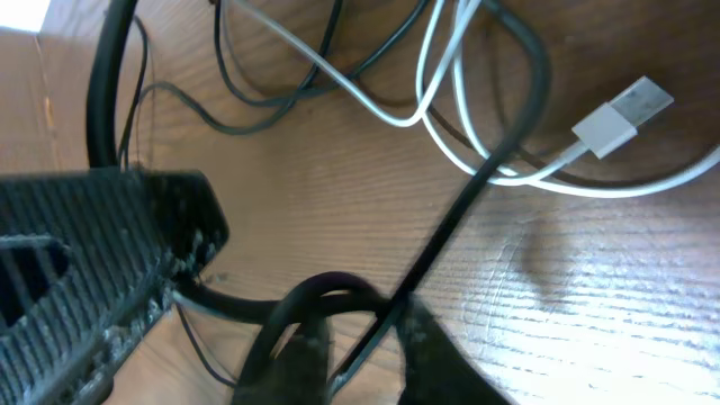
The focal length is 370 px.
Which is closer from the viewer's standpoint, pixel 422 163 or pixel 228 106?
pixel 422 163

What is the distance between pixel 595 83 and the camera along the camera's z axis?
12.5cm

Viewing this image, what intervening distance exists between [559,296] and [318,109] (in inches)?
6.18

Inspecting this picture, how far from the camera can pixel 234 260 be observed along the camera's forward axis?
311 mm

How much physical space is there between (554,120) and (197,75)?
286 mm

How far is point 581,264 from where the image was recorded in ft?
0.445

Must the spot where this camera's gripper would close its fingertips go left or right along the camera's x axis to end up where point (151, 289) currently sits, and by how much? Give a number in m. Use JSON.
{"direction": "left", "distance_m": 0.031}

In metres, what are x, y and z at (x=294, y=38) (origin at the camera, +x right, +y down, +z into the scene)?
(-0.039, -0.100, 0.225)

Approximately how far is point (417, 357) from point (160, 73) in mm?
392

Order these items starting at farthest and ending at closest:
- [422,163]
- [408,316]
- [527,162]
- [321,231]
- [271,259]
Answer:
[271,259], [321,231], [422,163], [527,162], [408,316]

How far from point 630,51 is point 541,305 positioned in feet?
0.318

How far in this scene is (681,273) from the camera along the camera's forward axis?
0.383ft

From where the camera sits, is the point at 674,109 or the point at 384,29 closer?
the point at 674,109

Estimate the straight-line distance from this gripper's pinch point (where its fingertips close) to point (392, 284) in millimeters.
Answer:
106

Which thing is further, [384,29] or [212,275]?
[212,275]

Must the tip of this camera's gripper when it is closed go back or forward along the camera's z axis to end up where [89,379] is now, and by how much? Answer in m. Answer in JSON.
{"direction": "back", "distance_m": 0.039}

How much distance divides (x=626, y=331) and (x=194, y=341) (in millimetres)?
397

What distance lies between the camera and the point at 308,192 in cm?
23.5

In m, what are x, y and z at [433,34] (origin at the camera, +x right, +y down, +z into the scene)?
(0.035, -0.075, 0.163)

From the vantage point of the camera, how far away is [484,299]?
16.4 centimetres

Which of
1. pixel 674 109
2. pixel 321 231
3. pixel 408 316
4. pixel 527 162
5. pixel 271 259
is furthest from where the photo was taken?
pixel 271 259

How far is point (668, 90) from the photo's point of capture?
11.3 centimetres

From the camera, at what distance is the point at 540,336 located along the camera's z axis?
0.149 meters

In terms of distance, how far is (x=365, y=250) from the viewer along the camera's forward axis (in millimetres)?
208

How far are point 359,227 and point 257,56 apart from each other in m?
0.142

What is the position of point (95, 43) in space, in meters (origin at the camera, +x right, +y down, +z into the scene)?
(-0.358, -0.216, 0.494)

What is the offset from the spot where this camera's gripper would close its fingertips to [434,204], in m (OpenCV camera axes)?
(0.037, -0.033, 0.080)
